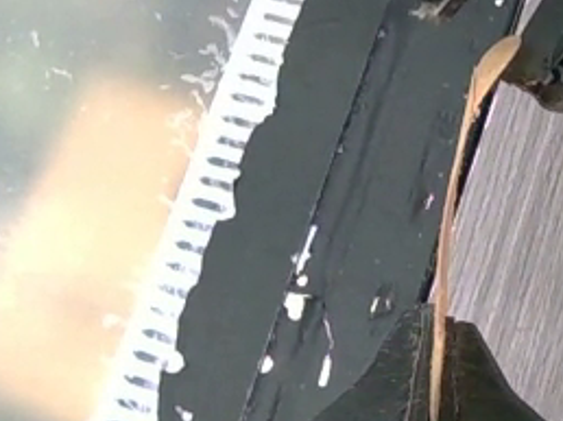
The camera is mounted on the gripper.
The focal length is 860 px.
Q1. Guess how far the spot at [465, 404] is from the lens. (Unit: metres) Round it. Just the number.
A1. 0.10

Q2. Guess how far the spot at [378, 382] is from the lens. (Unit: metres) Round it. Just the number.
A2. 0.11

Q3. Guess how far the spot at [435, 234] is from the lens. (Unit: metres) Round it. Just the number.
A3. 0.39

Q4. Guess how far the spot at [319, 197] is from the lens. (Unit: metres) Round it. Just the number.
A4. 0.41

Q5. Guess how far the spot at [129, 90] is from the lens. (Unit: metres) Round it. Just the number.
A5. 0.45

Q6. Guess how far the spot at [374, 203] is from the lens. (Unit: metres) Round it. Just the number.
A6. 0.40

